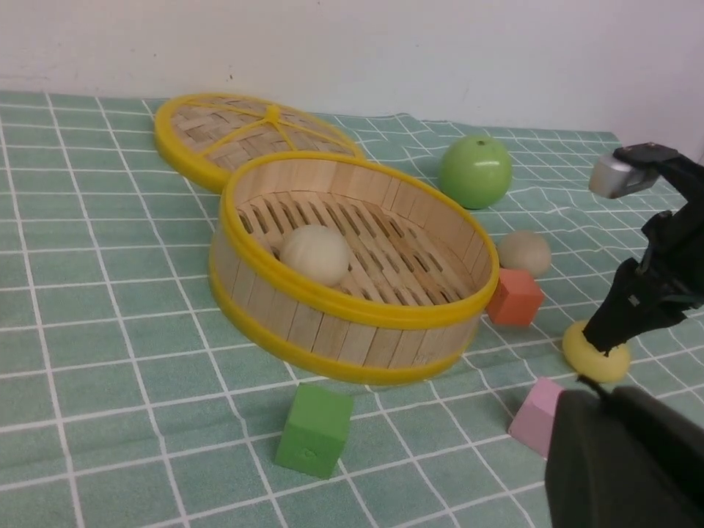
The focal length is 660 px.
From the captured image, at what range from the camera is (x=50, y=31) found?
0.644m

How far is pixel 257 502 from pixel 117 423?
0.090 m

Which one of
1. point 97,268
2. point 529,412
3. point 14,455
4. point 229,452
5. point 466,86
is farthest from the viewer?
point 466,86

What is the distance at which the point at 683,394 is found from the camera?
54.7 cm

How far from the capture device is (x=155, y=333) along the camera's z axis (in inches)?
17.00

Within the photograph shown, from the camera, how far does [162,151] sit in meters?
0.619

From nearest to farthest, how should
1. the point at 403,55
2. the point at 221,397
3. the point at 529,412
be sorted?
the point at 221,397, the point at 529,412, the point at 403,55

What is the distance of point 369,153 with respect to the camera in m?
0.783

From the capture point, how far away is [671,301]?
46.1cm

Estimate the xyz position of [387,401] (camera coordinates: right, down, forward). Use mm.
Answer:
(24, 93, 445)

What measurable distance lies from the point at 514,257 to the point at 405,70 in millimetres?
376

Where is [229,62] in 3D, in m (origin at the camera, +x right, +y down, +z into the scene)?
(-0.137, -0.227, 0.748)

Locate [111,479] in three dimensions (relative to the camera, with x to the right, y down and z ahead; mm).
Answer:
(-123, 110, 338)

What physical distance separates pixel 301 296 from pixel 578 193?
57.3 cm

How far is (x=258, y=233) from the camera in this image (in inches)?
19.96

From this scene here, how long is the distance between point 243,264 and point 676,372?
1.265ft

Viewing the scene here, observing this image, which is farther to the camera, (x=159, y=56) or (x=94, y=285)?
(x=159, y=56)

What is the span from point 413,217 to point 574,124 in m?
0.607

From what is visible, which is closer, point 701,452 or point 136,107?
point 701,452

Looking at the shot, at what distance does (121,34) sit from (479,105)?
509 millimetres

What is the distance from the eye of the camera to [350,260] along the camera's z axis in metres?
0.522

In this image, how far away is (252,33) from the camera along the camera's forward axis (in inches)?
29.14

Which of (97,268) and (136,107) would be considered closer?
(97,268)
